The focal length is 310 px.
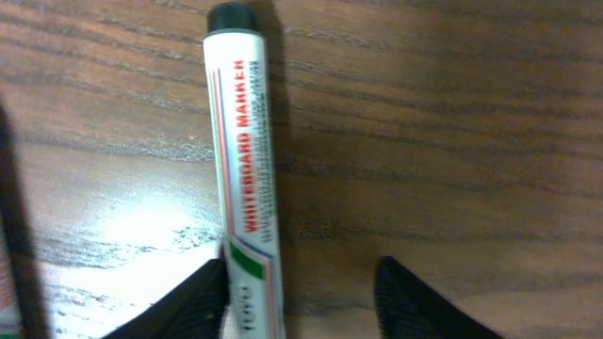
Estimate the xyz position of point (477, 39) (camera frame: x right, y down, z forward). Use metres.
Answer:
(0.056, -0.041, 0.095)

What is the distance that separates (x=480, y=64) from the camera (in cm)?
9.6

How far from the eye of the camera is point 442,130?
9.8 cm

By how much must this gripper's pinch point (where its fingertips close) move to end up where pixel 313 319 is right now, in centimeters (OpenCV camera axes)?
(0.5, 1.7, 1.0)

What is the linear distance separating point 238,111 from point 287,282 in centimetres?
5.8

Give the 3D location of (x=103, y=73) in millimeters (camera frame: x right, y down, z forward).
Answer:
(-61, -29, 94)

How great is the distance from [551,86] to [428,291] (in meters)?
0.081

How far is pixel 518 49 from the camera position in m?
0.096

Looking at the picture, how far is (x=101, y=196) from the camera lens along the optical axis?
98 millimetres

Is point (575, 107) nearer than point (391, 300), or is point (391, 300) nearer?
point (391, 300)

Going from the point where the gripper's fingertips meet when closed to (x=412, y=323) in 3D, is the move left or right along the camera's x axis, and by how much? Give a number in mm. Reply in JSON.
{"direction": "right", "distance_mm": 24}

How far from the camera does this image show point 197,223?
0.328ft

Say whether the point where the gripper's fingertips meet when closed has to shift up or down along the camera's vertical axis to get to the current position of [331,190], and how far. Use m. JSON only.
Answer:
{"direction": "up", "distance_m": 0.028}

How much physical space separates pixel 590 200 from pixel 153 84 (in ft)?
0.489

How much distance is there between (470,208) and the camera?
101 millimetres

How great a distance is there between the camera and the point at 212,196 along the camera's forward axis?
9.9 centimetres

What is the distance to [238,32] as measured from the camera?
7.7 cm

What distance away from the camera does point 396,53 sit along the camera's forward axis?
3.76 inches

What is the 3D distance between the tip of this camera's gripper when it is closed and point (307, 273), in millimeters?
8

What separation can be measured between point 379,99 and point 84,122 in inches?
3.68

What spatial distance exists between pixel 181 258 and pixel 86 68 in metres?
0.067

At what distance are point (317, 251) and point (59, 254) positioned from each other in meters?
0.086

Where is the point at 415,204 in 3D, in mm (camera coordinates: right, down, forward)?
(39, 12, 100)

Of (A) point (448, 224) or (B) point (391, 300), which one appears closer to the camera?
(B) point (391, 300)
